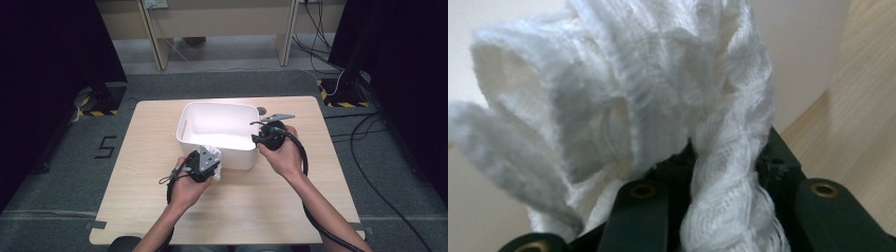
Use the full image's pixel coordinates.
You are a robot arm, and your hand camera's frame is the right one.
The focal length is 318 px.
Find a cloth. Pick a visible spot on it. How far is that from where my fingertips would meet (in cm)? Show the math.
Where the fingertips would meet: pixel (715, 139), depth ≈ 11.4 cm
Cloth: pixel (635, 82), depth ≈ 6.1 cm
Forward = object depth - fingertip depth = 6.1 - 11.4 = -5.3 cm
Right of the fingertips ≈ -2.0 cm
Down from the fingertips ≈ -1.4 cm
Total distance = √(forward² + right² + down²) = √((-5.3)² + (-2.0)² + (-1.4)²) = 5.8 cm
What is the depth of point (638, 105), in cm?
6.2
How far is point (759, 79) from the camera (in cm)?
7.7
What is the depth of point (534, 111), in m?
0.07
